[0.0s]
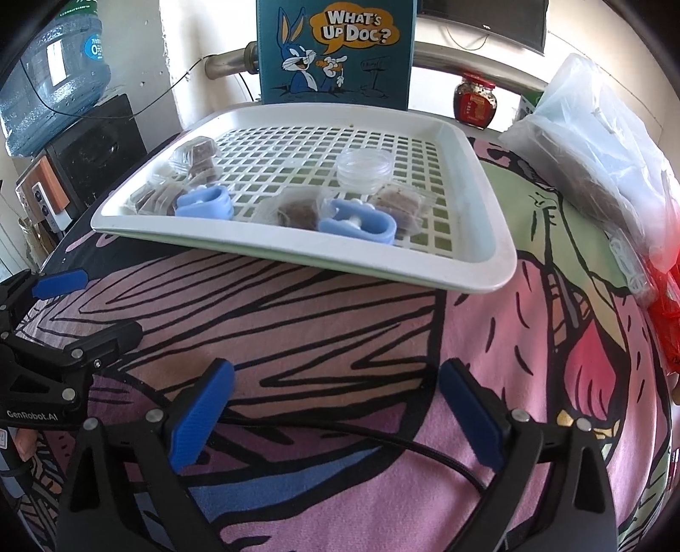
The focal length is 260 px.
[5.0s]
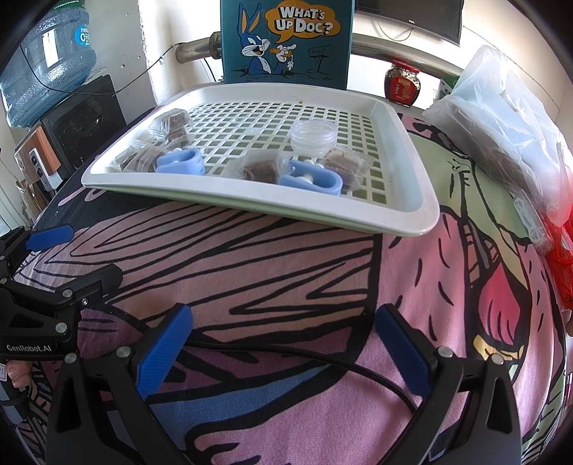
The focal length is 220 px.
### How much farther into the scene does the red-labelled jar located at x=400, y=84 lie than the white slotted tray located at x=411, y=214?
21.5 cm.

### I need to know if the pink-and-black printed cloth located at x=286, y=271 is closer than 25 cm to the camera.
Yep.

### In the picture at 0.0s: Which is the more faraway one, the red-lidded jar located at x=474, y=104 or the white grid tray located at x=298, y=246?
The red-lidded jar.

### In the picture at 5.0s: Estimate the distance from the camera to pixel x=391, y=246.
13.9 cm.

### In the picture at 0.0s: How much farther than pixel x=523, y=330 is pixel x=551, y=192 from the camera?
9.8 cm.

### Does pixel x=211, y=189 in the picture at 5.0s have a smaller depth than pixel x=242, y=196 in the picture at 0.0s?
Yep.

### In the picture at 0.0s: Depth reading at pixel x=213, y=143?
18.2 cm.

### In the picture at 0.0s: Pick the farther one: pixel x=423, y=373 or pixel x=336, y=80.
Pixel x=336, y=80.

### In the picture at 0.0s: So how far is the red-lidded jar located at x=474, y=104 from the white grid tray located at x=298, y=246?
45.2 cm.

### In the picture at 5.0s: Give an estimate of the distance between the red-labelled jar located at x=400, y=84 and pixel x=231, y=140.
39.4 cm.

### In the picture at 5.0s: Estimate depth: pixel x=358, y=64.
41.6 cm.

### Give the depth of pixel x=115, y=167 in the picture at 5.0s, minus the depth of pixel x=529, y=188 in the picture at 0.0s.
-6.0 cm.

